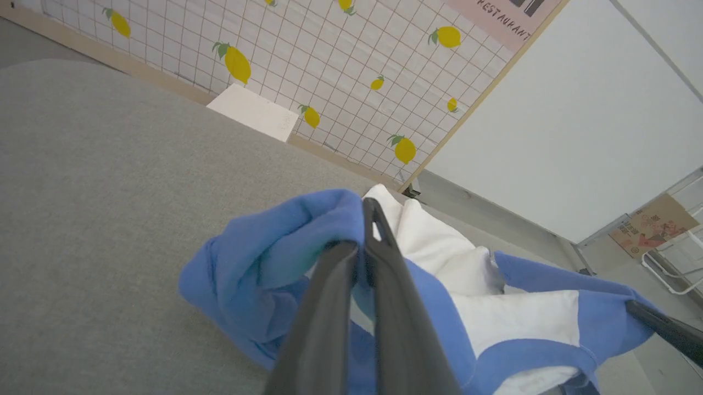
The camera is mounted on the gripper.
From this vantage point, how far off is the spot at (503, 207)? 135.5 cm
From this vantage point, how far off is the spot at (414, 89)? 81.5 cm
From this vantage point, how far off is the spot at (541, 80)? 95.1 cm
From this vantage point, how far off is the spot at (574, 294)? 23.0 cm
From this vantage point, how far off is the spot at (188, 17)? 72.7 cm
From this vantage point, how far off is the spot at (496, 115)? 104.5 cm
